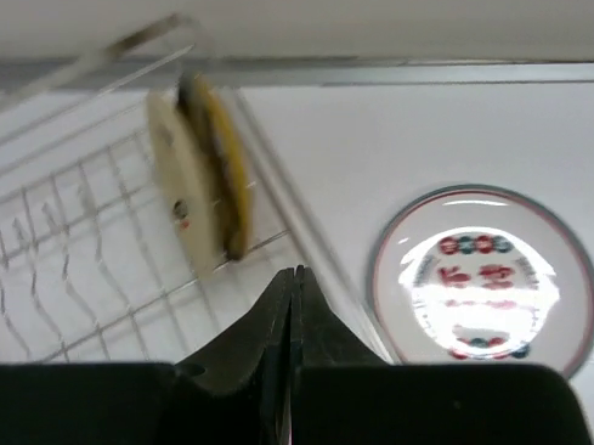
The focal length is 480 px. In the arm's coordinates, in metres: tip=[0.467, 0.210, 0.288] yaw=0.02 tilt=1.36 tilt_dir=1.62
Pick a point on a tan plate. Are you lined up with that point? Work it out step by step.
Tan plate: pixel (185, 179)
Where the gripper would land, going straight down: (359, 392)
Gap right in the picture ~ -0.097 m
Gap up in the picture ~ 0.117 m
Picture right, in the arm's axes = (cos(yaw), sin(yaw)) = (cos(0.02), sin(0.02)) = (1.000, 0.020)
Picture up, in the arm's axes = (-sin(yaw), cos(yaw)) = (-0.020, 1.000)
Move = gap right * picture right + gap up * picture up = -0.097 * (1.000, 0.020) + 0.117 * (-0.020, 1.000) = (-0.099, 0.115) m
Target = tip + move = (0.467, 0.210) + (-0.099, 0.115) = (0.368, 0.325) m
Distance to move = sqrt((-0.099)**2 + 0.115**2) = 0.152 m
Lined up (within 0.02 m)? 0.152 >= 0.02, so no
